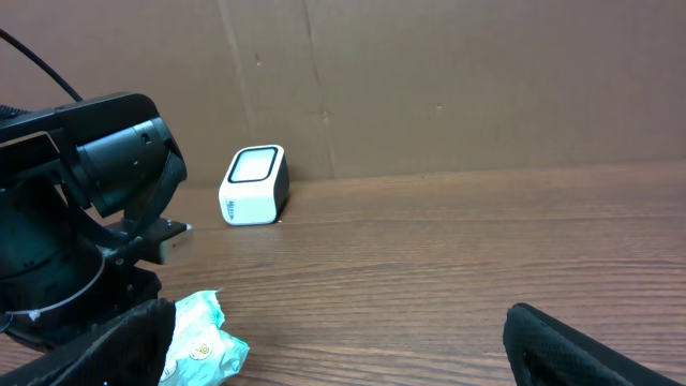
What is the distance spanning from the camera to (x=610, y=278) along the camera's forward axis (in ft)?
1.094

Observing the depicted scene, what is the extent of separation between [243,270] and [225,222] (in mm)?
150

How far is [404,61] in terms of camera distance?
54.0 cm

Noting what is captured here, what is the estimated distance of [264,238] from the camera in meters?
0.497

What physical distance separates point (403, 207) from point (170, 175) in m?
0.359

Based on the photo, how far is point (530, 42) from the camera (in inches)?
19.47

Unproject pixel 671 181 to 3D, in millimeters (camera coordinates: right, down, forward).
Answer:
(457, -14, 475)

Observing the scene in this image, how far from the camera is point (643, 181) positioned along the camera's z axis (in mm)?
485

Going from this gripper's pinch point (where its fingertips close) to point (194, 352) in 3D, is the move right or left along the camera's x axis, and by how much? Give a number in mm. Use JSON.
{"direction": "left", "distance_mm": 78}

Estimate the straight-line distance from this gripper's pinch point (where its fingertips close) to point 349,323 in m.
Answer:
0.255

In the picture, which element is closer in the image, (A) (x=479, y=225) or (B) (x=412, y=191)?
(A) (x=479, y=225)

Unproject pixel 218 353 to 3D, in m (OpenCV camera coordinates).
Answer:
(-0.066, 0.088, 0.188)

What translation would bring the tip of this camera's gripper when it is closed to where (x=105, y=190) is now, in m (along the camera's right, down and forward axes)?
(-0.138, -0.036, 0.109)

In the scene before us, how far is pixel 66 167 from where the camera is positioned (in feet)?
0.633

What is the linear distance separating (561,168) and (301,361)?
501 mm

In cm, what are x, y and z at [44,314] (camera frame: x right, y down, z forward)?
(-17.9, 7.4, 20.8)

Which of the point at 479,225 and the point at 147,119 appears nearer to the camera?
the point at 147,119

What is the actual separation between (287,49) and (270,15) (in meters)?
0.057

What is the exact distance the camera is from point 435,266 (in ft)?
1.270

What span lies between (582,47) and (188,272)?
620 millimetres

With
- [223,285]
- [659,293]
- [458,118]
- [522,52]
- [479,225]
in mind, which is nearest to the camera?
[659,293]

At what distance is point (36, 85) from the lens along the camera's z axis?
0.699 m

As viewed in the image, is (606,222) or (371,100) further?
(371,100)

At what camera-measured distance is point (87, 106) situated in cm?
19.4

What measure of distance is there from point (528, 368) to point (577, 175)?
21.74 inches

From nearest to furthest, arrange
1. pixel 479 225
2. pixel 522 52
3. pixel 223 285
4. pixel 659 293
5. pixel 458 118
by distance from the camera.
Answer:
pixel 659 293 → pixel 223 285 → pixel 479 225 → pixel 522 52 → pixel 458 118

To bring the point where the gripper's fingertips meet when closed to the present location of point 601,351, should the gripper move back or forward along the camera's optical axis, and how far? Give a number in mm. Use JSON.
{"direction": "back", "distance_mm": 29}
